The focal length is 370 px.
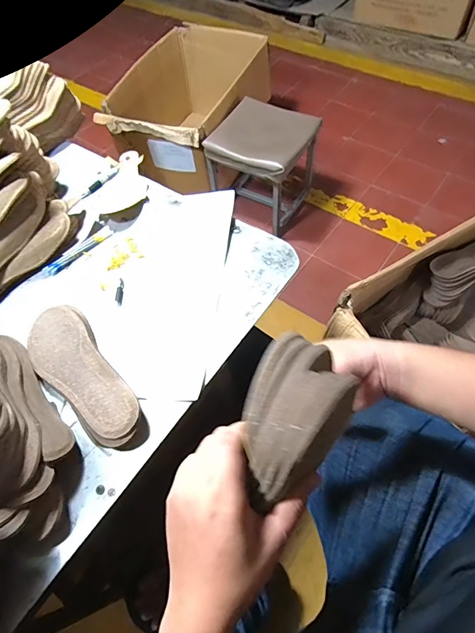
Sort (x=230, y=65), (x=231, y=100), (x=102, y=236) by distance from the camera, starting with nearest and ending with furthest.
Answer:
(x=102, y=236)
(x=231, y=100)
(x=230, y=65)

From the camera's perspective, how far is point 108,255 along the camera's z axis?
2.107 feet

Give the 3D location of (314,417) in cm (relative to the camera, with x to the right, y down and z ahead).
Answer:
(5.6, 7.3, 26.9)

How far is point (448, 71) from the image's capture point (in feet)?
5.51

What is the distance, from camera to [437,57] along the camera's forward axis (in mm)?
1667

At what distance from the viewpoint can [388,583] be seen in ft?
1.25

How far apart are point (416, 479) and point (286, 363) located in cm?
28.2

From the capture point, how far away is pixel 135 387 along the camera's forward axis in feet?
1.66

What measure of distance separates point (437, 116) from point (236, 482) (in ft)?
5.85

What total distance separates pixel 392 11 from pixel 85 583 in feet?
7.68

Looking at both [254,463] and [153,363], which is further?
[153,363]

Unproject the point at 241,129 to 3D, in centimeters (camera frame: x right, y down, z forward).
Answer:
(1.3, -56.5, 111.6)

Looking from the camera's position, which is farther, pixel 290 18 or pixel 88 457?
pixel 290 18

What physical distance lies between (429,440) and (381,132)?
143.3 cm

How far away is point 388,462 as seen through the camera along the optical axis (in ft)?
1.60

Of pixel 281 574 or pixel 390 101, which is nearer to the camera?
pixel 281 574

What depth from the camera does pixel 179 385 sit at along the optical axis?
512 millimetres

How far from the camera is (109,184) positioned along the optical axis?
2.412ft

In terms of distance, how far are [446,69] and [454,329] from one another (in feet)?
4.65

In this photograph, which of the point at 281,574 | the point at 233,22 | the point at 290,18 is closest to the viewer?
the point at 281,574

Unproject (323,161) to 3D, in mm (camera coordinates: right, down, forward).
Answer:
(327, -590, 1402)

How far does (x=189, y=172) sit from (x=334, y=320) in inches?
29.08

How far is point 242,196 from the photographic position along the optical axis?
1355mm
